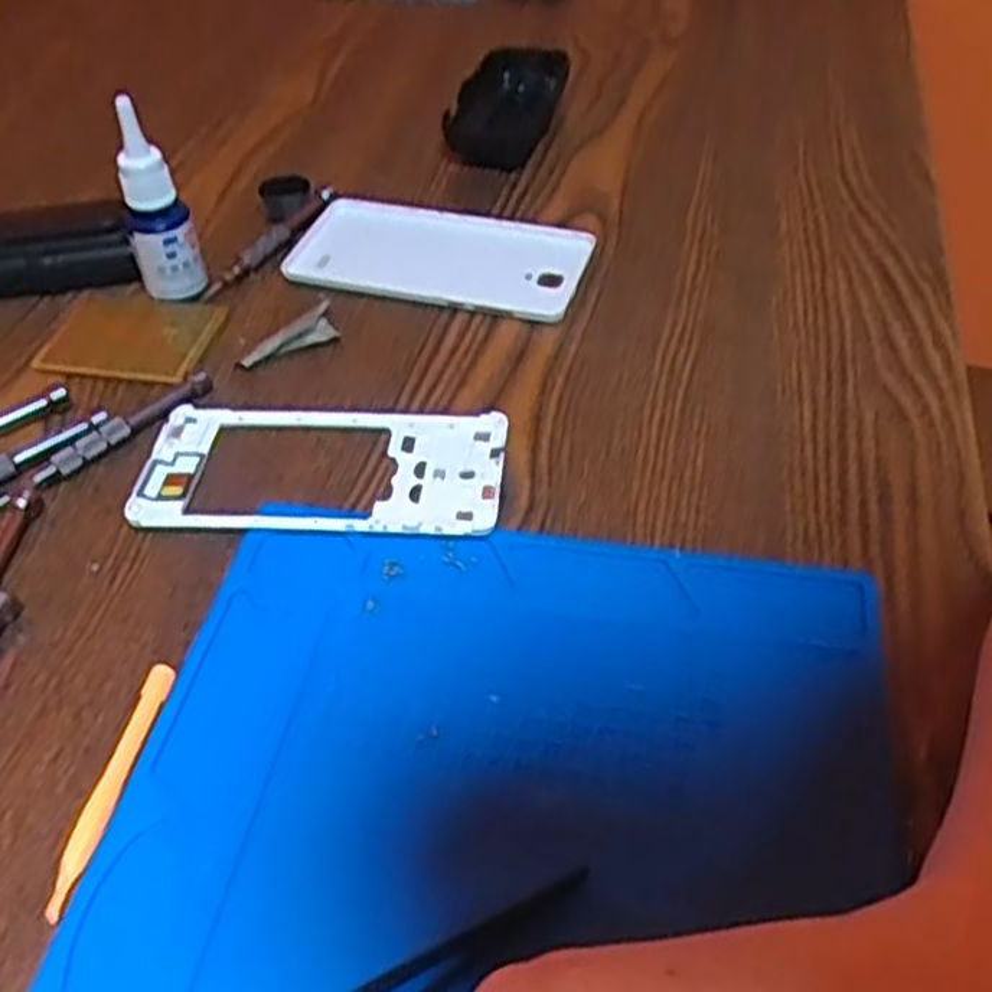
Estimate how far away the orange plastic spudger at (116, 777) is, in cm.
31.7
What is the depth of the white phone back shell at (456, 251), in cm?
51.1
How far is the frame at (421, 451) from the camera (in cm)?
41.0
